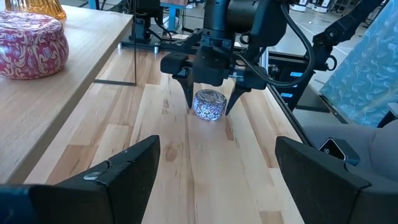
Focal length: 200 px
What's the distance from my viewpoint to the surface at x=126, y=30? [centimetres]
32.0 cm
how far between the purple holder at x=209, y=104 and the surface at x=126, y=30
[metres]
0.184 m
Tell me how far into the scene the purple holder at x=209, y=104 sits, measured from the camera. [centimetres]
36.9 cm
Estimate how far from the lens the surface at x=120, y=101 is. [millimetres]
396 mm
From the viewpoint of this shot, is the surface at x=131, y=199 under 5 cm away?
no
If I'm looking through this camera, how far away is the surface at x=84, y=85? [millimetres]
185 mm
